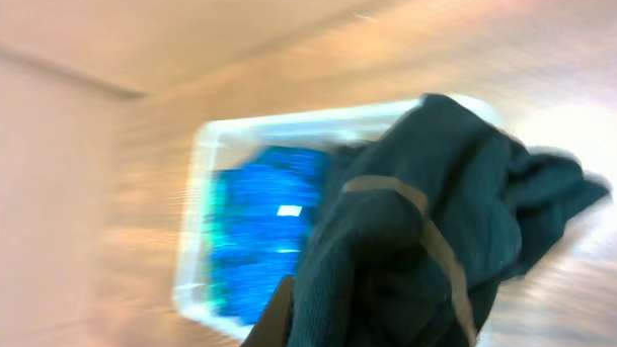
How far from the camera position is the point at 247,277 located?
1.346ft

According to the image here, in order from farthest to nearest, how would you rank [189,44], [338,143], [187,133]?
[187,133] → [189,44] → [338,143]

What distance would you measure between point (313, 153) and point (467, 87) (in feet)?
0.73

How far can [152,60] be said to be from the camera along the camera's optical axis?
0.75 metres

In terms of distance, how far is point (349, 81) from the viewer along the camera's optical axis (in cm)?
53.8

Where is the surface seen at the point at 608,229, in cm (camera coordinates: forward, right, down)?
(32.1, 29.8, 5.5)

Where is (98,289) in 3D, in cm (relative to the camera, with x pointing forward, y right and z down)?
(90.0, -57.7, 32.1)

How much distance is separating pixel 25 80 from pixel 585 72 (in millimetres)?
1105

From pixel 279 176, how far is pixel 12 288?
787 millimetres

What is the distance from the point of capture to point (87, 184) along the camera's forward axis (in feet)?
3.01

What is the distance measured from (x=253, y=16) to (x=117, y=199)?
2.183ft

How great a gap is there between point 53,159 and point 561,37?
1.08 m

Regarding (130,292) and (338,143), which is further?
(130,292)

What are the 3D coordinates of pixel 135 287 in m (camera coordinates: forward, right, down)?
(0.791, -0.418, 0.277)

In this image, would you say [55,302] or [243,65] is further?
[55,302]

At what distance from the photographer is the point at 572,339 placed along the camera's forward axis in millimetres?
321

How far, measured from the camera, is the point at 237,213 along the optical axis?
44.1cm

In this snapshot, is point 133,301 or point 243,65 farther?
point 133,301

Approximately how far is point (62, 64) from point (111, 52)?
0.17 metres

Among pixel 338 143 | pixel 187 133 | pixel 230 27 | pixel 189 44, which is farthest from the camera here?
pixel 187 133

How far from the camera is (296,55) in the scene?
62.0 cm

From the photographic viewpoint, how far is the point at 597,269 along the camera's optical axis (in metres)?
0.32

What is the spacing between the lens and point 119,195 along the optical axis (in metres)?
0.93
